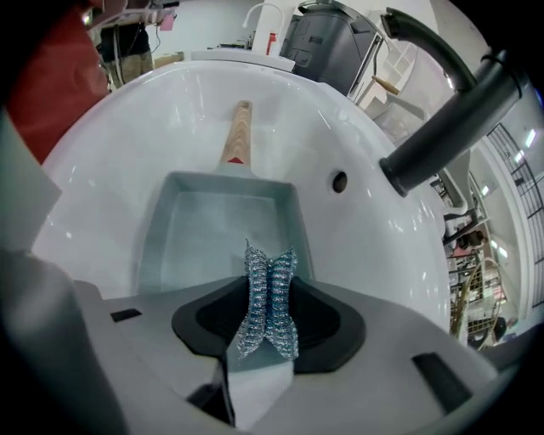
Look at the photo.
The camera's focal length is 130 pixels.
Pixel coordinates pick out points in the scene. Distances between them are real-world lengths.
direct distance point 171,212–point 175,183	4 cm
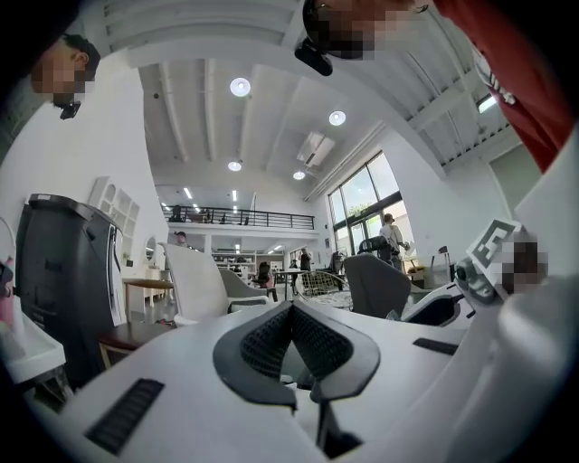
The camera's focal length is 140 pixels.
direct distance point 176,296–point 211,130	459 cm
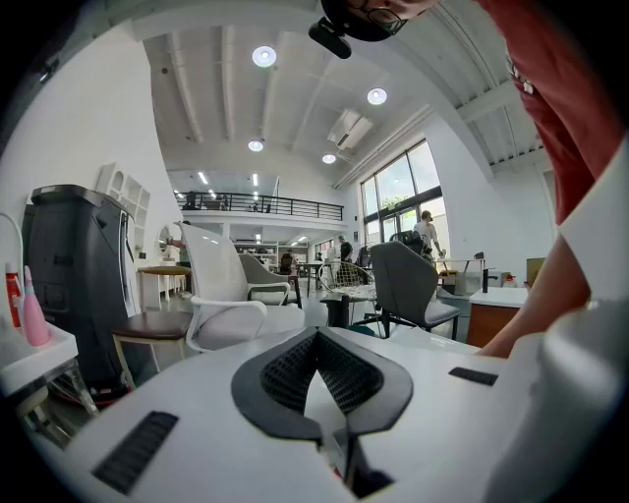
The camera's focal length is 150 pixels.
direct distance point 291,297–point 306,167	499 cm
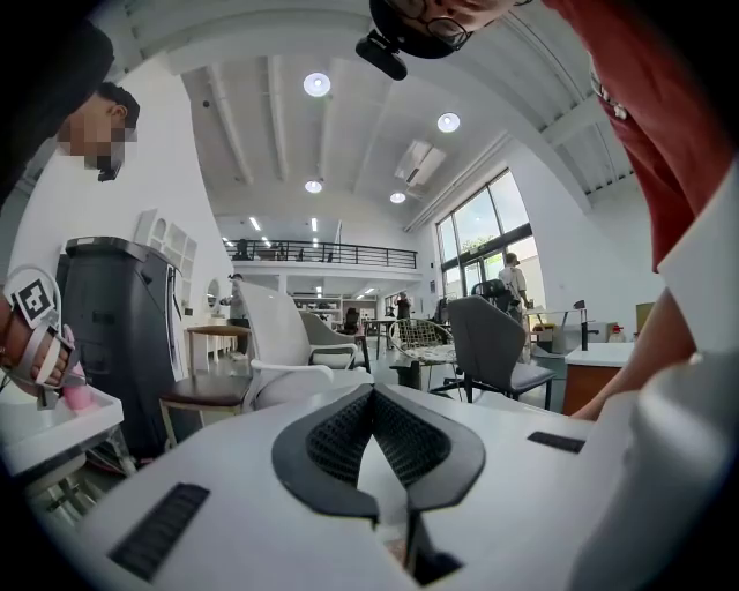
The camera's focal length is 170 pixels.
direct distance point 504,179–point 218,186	729 cm
